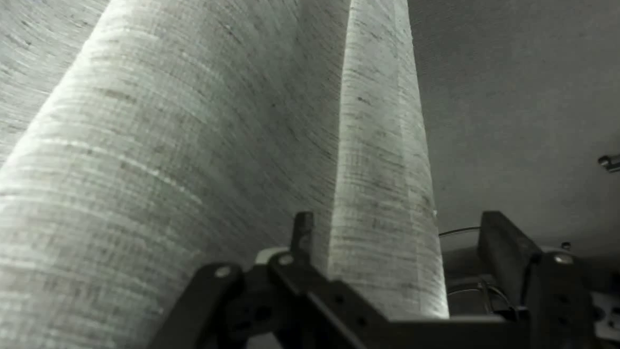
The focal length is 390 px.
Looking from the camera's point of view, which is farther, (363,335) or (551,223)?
(551,223)

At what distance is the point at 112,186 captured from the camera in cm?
12.1

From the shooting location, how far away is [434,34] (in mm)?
1727

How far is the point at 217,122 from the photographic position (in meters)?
0.154

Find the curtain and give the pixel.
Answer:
(381, 147)

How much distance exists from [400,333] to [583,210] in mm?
3171

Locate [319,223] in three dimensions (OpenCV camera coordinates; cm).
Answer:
(0.4, 2.3, 18.1)

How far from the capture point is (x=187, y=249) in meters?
0.131

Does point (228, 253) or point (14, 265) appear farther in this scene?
point (228, 253)

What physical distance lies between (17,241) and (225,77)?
93mm

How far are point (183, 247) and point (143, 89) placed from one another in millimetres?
58

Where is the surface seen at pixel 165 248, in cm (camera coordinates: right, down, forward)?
(-4.6, 2.4, 12.5)

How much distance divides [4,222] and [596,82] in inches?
89.86

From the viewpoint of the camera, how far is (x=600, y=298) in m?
0.109

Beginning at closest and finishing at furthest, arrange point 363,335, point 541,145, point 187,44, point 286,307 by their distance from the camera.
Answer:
1. point 363,335
2. point 286,307
3. point 187,44
4. point 541,145

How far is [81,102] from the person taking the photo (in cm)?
13.2

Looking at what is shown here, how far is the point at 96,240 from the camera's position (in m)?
0.113

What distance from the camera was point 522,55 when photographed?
5.768ft
